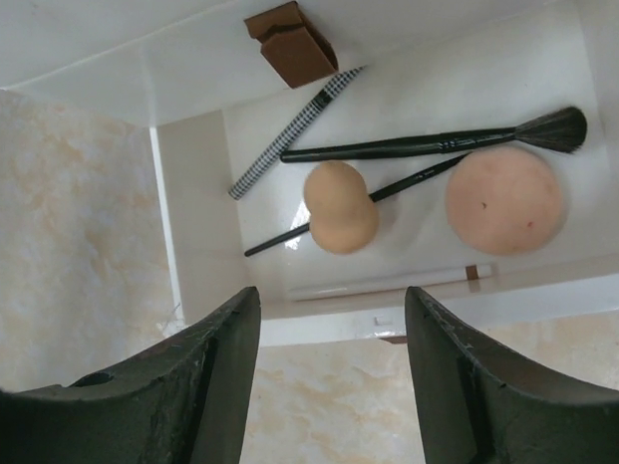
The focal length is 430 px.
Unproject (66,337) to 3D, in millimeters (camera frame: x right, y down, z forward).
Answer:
(-218, 95, 402)

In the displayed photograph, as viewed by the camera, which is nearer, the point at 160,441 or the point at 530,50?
the point at 160,441

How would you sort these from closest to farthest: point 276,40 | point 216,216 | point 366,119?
point 276,40 → point 366,119 → point 216,216

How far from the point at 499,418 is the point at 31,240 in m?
0.462

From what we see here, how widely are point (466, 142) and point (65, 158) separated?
34.8 centimetres

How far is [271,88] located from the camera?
8.31 inches

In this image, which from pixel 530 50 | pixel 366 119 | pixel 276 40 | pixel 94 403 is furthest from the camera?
pixel 366 119

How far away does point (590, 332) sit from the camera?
0.727 ft

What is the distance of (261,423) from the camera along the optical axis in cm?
31.4

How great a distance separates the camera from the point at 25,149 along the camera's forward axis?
42.4cm

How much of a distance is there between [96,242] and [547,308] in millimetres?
355

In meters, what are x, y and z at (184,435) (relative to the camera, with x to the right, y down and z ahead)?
(-0.021, 0.035, 0.076)

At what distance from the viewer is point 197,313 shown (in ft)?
0.834

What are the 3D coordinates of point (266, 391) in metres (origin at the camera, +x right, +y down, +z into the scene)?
(-0.030, 0.115, 0.311)

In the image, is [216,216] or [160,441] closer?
[160,441]

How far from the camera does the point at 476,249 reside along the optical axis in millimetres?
232

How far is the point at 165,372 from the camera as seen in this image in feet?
0.253

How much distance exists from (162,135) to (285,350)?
16.2 centimetres

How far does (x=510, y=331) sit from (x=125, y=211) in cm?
30.7

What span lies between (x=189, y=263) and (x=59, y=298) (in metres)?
0.220

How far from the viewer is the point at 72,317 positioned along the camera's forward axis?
0.399 metres

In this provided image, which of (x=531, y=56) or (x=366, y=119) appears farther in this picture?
(x=366, y=119)

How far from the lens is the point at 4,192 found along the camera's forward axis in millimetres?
438
